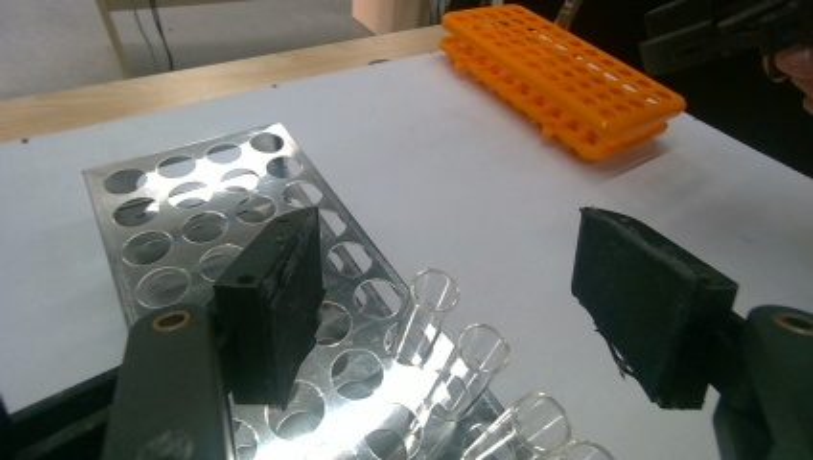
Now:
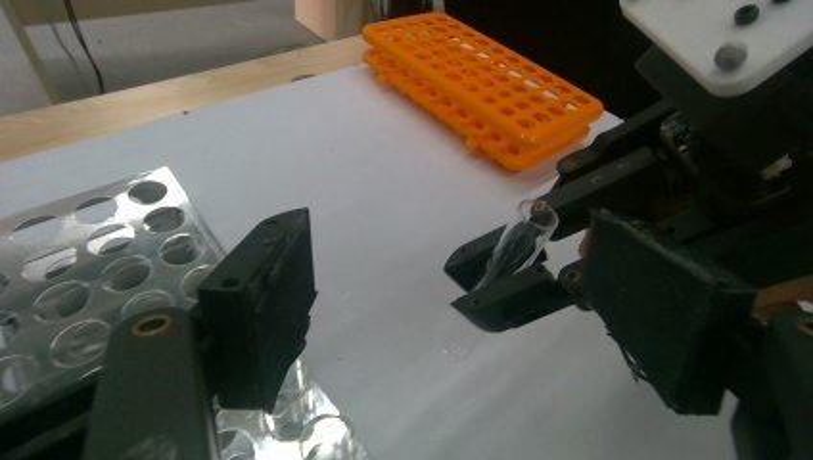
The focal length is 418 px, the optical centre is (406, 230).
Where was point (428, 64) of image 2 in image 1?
[508, 52]
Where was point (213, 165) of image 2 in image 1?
[301, 135]
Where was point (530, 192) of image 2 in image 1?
[606, 182]
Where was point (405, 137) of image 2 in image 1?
[480, 122]
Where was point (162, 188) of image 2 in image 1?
[277, 141]
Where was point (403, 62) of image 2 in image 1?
[483, 49]
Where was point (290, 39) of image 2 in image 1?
[346, 34]
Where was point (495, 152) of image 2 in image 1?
[572, 141]
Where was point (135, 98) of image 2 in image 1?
[225, 72]
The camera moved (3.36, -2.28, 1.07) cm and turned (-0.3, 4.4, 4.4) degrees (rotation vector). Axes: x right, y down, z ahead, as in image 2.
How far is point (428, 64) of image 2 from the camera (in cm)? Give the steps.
Match in image 1: (508, 52)
Lens distortion: small
Corrected for the turn = (508, 52) rotated by (0.3, -4.4, -4.4) degrees = (461, 46)
Parallax in x = 461 − 428 = 33 px
Pixels from centre = 461 − 406 = 55 px
Depth = (focal length × move right − pixels from centre × move ahead) / parallax = (418 × 3.36 − 55 × 1.07) / 33 = (1404.48 − 58.85) / 33 = 1345.63 / 33 = 40.8 cm
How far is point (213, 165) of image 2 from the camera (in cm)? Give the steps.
Match in image 1: (301, 135)
Lens distortion: small
Corrected for the turn = (301, 135) rotated by (0.3, -4.4, -4.4) degrees = (259, 140)
Parallax in x = 259 − 213 = 46 px
Pixels from centre = 259 − 406 = -147 px
Depth = (focal length × move right − pixels from centre × move ahead) / parallax = (418 × 3.36 − (-147) × 1.07) / 46 = (1404.48 − (-157.29)) / 46 = 1561.77 / 46 = 34.0 cm
